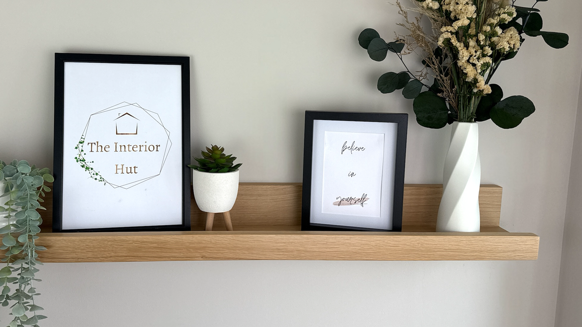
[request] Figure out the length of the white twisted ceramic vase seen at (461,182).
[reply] 8 inches
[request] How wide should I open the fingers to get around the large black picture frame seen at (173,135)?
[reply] 9 inches
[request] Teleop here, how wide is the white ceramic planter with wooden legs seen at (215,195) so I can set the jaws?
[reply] 3 inches
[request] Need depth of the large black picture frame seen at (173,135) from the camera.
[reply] 42 inches
